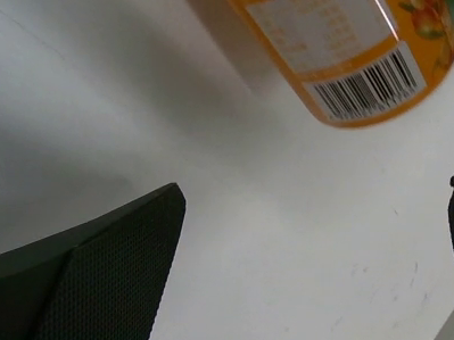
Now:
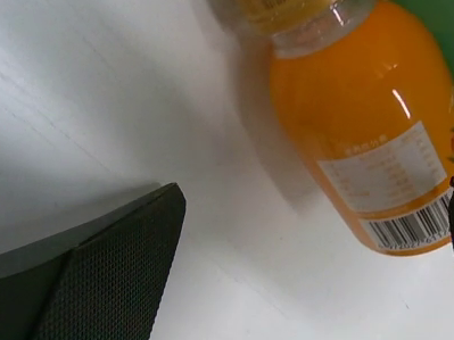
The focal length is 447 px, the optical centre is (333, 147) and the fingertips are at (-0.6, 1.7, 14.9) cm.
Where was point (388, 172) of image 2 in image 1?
[325, 16]
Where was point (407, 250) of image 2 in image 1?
[360, 120]
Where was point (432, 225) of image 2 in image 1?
[384, 88]
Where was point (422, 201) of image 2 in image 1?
[369, 57]
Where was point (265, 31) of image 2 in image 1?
out of view
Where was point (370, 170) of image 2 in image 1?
[303, 14]
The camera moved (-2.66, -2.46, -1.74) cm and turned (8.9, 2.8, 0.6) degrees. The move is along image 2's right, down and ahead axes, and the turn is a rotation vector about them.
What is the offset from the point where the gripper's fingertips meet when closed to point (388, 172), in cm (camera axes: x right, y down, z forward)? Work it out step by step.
In image 1: (325, 16)
Lens distortion: small
Without the rotation = (325, 16) rotated by (-8.9, -2.8, -0.6) degrees = (303, 89)
Shift in x = 303 - 388 = -85 px
Pixels from centre = 303 - 333 = -30 px
Depth = (focal length * move right - pixels from centre * move ahead) / shift = (447 * (-2.66) - (-30) * (-1.74)) / (-85) = (-1189.02 - 52.2) / (-85) = -1241.22 / (-85) = 14.6 cm
Right of the camera = (x - centre x) * depth / focal length = (388 - 333) * 14.6 / 447 = 1.8 cm
Down from the camera = (y - centre y) * depth / focal length = (172 - 147) * 14.6 / 447 = 0.8 cm
From the fingertips = (right, down, depth) - fingertips = (1.8, 0.8, 14.6) - (-0.6, 1.7, 14.9) = (2.4, -0.9, -0.3) cm
Between the fingers? maybe
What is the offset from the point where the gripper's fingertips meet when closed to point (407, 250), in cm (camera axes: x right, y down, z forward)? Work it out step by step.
In image 1: (360, 120)
Lens distortion: small
Without the rotation = (360, 120) rotated by (-8.9, -2.8, -0.6) degrees = (338, 189)
Shift in x = 338 - 407 = -69 px
Pixels from centre = 338 - 333 = 5 px
Depth = (focal length * move right - pixels from centre * move ahead) / shift = (447 * (-2.66) - 5 * (-1.74)) / (-69) = (-1189.02 - (-8.7)) / (-69) = -1180.32 / (-69) = 17.1 cm
Right of the camera = (x - centre x) * depth / focal length = (407 - 333) * 17.1 / 447 = 2.8 cm
Down from the camera = (y - centre y) * depth / focal length = (250 - 147) * 17.1 / 447 = 3.9 cm
From the fingertips = (right, down, depth) - fingertips = (2.8, 3.9, 17.1) - (-0.6, 1.7, 14.9) = (3.4, 2.2, 2.2) cm
Between the fingers? no
